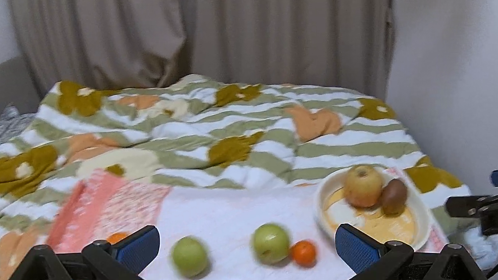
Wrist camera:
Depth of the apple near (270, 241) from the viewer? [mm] It's about 346 millimeters away.
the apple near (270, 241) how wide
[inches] Something like 2.0 inches.
